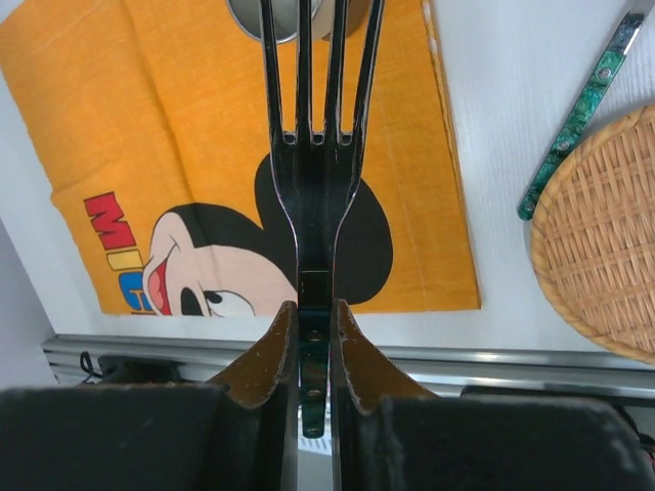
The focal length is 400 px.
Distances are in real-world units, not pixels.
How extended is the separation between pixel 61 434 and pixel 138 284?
582 millimetres

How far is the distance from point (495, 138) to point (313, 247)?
0.224 meters

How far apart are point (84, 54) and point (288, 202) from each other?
470 millimetres

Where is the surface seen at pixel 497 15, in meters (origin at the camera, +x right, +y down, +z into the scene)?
(0.113, -0.155, 0.263)

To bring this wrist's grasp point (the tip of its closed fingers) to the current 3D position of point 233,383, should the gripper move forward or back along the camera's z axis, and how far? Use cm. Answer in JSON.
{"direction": "back", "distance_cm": 7.5}

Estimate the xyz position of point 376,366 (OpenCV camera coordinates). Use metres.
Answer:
(0.010, 0.025, 0.084)

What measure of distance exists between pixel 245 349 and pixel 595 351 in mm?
372

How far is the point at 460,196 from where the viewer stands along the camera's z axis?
313mm

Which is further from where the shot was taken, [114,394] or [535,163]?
[535,163]

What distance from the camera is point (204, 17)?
0.362m

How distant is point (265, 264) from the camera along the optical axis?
0.434 m

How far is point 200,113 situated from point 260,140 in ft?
0.251

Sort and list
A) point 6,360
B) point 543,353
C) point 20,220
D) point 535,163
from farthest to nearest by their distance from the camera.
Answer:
point 6,360
point 20,220
point 543,353
point 535,163

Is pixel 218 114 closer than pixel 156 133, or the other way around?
pixel 218 114

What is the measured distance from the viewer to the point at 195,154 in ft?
1.393

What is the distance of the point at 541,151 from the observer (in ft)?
0.915

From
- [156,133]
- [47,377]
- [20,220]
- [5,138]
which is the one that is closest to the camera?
[156,133]

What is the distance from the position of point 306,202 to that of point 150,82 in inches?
15.04

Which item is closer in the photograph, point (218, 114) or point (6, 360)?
point (218, 114)

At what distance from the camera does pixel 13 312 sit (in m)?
0.753

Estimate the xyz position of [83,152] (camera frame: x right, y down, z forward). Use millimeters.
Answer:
(-315, -124, 512)

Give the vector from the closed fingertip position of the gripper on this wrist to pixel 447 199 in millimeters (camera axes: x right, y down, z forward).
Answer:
(99, -59, 168)

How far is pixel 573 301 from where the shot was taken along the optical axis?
28.6 centimetres

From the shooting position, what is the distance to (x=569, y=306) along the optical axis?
0.942ft

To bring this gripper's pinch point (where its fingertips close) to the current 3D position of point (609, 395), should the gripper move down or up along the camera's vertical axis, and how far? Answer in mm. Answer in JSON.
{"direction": "down", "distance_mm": 95}

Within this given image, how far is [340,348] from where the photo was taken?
95 mm

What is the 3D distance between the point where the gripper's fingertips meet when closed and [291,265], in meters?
0.270
